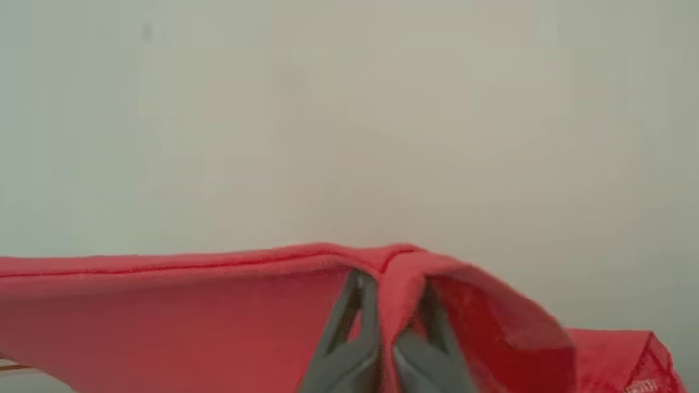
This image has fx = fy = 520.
**Question:** Depth reading at the surface at [683, 230]?
**Answer:** 13.1 inches

**Question:** At what distance from the camera does the surface at [432, 19] appear?
**Answer:** 13.5 inches

**Question:** What's the z-distance of the surface at [621, 213] from the camera?
**Answer:** 13.6 inches

**Question:** Which is closer to the camera if you compare the surface at [498, 4] and the surface at [457, 239]?
**Answer:** The surface at [498, 4]

**Question:** Could you work out the distance between the surface at [432, 19] and the surface at [457, 239]?
**Answer:** 6.6 inches

